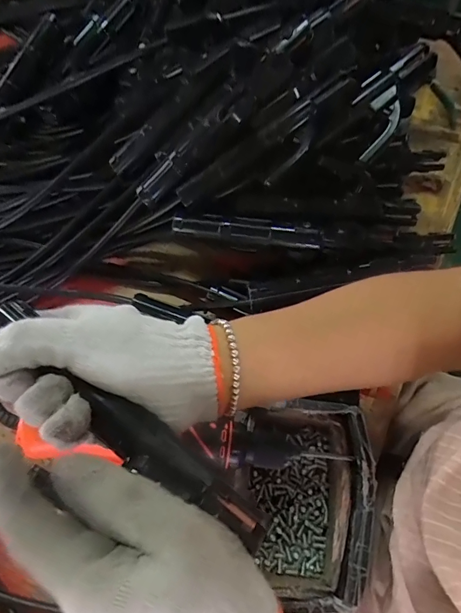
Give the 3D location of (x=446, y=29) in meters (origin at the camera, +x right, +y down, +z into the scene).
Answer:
(0.251, -0.321, 0.481)

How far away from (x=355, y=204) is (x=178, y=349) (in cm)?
28.1

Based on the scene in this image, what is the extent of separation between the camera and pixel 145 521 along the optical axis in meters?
0.176

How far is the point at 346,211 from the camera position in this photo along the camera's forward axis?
0.414m

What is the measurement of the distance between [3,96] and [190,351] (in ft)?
1.673

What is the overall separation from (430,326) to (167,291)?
0.301 m

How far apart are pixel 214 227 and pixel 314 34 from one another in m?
0.210

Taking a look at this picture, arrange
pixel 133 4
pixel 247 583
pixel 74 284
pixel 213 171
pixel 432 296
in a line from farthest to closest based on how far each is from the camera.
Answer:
pixel 133 4
pixel 74 284
pixel 213 171
pixel 432 296
pixel 247 583

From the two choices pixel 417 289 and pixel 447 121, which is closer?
pixel 417 289

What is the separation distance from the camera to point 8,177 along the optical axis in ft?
1.754

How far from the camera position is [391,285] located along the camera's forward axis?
0.957ft

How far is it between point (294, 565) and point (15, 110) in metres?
0.612

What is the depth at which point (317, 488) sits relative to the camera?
1.232 ft

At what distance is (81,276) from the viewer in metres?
0.497

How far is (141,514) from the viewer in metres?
0.177

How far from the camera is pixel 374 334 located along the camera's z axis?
0.885 ft

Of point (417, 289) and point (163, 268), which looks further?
point (163, 268)

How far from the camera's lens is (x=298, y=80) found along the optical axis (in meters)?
0.399

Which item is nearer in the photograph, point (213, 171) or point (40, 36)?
point (213, 171)

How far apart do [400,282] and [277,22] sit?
12.71 inches

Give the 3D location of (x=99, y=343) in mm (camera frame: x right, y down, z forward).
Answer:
(-67, 19, 208)

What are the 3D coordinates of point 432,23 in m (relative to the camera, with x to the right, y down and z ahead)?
(0.228, -0.319, 0.468)

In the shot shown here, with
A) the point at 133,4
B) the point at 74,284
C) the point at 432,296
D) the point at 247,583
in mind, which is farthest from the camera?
the point at 133,4
